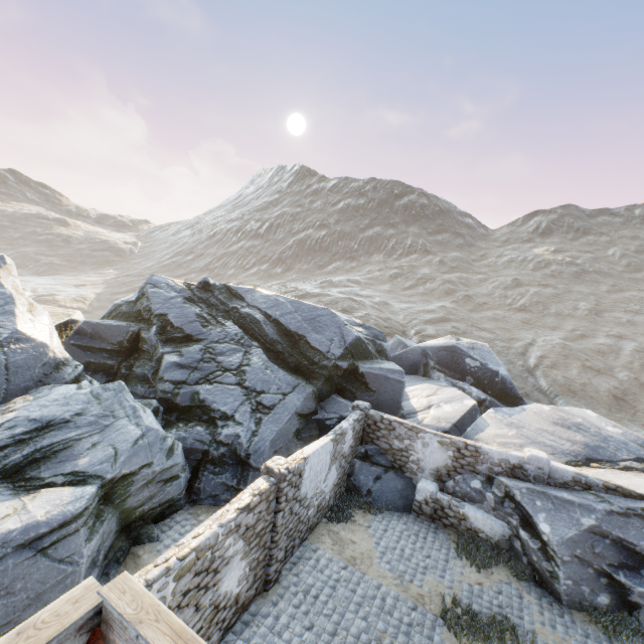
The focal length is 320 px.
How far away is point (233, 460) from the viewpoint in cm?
1143

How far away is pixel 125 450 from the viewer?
8.86 meters

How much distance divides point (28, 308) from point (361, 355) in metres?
14.9

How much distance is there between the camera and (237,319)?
16.7 metres

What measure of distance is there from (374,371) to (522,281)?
60.6 meters

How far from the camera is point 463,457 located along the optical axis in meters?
12.0

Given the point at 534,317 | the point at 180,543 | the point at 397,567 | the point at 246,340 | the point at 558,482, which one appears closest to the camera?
the point at 180,543

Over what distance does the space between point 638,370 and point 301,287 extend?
148ft

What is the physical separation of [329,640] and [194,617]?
3.32 meters

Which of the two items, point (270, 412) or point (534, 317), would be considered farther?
point (534, 317)

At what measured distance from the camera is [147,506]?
9.41m

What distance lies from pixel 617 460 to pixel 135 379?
71.4 feet

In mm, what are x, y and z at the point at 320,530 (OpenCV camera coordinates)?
(-50, 6854, 10570)

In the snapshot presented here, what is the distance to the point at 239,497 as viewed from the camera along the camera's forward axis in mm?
7219

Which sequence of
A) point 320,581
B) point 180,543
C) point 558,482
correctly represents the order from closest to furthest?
point 180,543
point 320,581
point 558,482

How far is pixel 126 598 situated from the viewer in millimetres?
1759

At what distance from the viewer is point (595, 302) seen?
54812 millimetres

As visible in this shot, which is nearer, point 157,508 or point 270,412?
point 157,508

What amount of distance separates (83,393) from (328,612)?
9.69 m

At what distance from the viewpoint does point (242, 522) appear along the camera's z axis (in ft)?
22.6

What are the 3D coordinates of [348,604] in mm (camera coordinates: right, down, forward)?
(682, 7218, 8234)

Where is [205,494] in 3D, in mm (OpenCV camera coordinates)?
(-3979, 5908, 11023)

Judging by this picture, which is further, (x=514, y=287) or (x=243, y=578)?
(x=514, y=287)
